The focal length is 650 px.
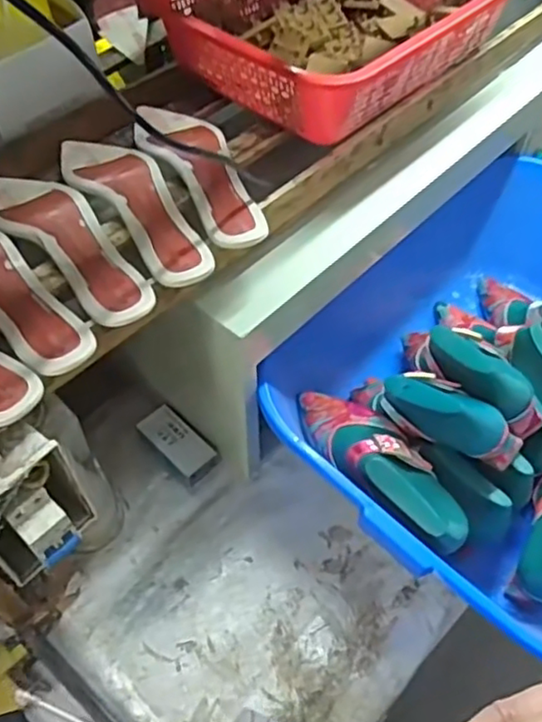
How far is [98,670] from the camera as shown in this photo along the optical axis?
2.216 feet

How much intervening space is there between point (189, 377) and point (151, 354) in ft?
0.206

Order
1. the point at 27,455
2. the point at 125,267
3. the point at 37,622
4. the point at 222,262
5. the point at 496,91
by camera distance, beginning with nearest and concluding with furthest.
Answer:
the point at 27,455 → the point at 125,267 → the point at 222,262 → the point at 37,622 → the point at 496,91

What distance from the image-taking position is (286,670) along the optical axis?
0.677 metres

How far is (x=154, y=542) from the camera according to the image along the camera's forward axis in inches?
29.91

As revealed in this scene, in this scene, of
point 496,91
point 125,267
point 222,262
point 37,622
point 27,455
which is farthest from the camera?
point 496,91

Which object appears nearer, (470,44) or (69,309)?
(69,309)

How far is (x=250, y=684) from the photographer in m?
0.668

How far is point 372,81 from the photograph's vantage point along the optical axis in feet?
2.063

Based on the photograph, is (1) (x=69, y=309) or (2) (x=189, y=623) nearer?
(1) (x=69, y=309)

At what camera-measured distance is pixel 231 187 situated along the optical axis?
632 millimetres

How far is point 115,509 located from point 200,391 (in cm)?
17.0

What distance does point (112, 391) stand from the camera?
0.856 m

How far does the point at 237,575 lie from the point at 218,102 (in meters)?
0.523

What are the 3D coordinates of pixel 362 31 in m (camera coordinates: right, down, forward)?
(0.109, -0.388, 0.798)

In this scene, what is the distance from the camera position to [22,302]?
21.05 inches

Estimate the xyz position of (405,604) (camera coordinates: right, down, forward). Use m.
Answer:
(0.151, 0.275, 0.719)

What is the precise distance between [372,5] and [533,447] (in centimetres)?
56.3

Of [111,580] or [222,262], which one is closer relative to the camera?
[222,262]

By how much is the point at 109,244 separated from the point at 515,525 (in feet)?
1.820

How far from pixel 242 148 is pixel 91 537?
457 mm

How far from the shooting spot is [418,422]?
698 millimetres

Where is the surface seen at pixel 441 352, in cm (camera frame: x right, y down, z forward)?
(18.9, -0.9, 72.2)
